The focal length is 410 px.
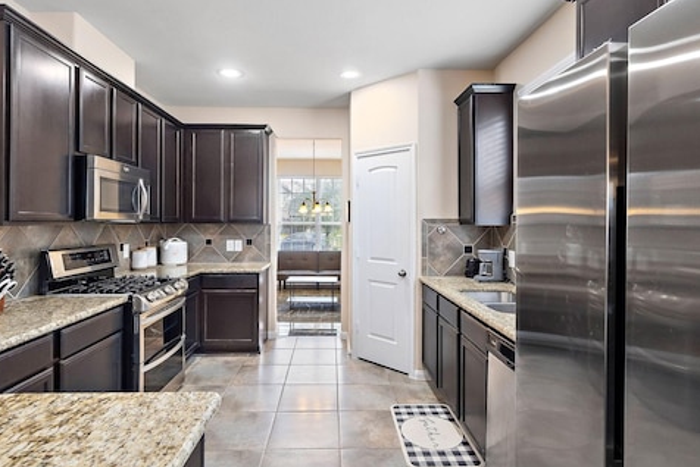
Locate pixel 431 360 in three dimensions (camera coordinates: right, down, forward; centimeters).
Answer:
(66, 102, 334)

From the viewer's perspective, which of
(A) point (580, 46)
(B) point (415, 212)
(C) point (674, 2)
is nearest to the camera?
(C) point (674, 2)

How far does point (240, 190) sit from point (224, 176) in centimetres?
23

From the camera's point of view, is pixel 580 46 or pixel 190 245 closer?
pixel 580 46

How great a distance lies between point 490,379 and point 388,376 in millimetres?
1827

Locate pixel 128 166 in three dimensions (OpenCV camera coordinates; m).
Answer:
(-1.64, -0.50, 2.95)

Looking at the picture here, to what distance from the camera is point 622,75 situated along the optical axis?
1.05 meters

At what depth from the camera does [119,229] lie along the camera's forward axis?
381 centimetres

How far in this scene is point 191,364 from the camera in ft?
12.9

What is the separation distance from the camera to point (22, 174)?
6.70ft

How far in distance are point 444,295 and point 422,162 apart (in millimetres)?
1341

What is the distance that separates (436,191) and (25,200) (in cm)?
294

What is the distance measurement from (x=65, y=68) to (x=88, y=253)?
1.33 m

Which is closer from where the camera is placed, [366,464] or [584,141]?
[584,141]

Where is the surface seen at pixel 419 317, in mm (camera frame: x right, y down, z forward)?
(618, 746, 3668)

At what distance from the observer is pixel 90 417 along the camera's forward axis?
870 millimetres

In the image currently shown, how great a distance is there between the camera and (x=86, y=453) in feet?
2.39

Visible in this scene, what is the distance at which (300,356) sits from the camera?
428cm

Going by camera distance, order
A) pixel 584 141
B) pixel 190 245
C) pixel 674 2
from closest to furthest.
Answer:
pixel 674 2
pixel 584 141
pixel 190 245

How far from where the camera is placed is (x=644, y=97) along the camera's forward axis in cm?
91

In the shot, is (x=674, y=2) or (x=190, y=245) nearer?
(x=674, y=2)

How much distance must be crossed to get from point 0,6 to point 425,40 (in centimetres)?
256

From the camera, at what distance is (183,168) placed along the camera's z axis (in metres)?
4.39
